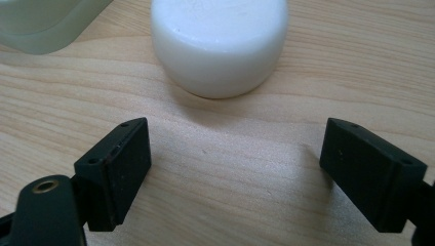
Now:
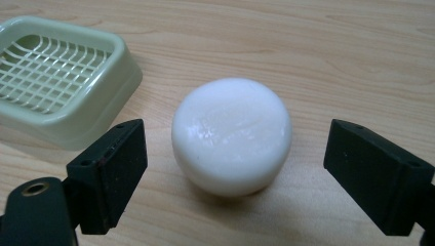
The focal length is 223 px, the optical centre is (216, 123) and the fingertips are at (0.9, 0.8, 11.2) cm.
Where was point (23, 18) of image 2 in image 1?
out of view
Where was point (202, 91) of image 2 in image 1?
out of view
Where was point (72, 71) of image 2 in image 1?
out of view
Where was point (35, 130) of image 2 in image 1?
out of view
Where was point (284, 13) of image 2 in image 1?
out of view
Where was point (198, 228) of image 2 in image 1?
[180, 130]
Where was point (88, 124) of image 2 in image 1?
[54, 19]
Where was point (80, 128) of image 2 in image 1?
[40, 21]
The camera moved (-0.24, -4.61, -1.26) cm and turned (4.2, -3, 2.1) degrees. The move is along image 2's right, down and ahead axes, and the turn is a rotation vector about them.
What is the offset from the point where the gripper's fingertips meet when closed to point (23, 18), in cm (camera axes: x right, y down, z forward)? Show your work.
In image 1: out of view, so can't triangulate
Estimated depth ≈ 18.6 cm
Right of the camera = (x − centre x) × depth ÷ focal length = (23 − 216) × 18.6 ÷ 223 = -16.1 cm
Down from the camera = (y − centre y) × depth ÷ focal length = (18 − 123) × 18.6 ÷ 223 = -8.8 cm
From the fingertips = (right, down, depth) − fingertips = (-16.1, -8.8, 18.6) − (0.9, 0.8, 11.2) = (-17.0, -9.6, 7.4) cm
Is that point where the fingertips would close? no
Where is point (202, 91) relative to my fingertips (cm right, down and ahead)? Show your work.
In image 1: out of view, so can't triangulate
Estimated depth ≈ 12.5 cm
Right of the camera = (x − centre x) × depth ÷ focal length = (202 − 216) × 12.5 ÷ 223 = -0.8 cm
Down from the camera = (y − centre y) × depth ÷ focal length = (91 − 123) × 12.5 ÷ 223 = -1.8 cm
From the fingertips = (right, down, depth) − fingertips = (-0.8, -1.8, 12.5) − (0.9, 0.8, 11.2) = (-1.7, -2.6, 1.3) cm
Is that point where the fingertips would close? no
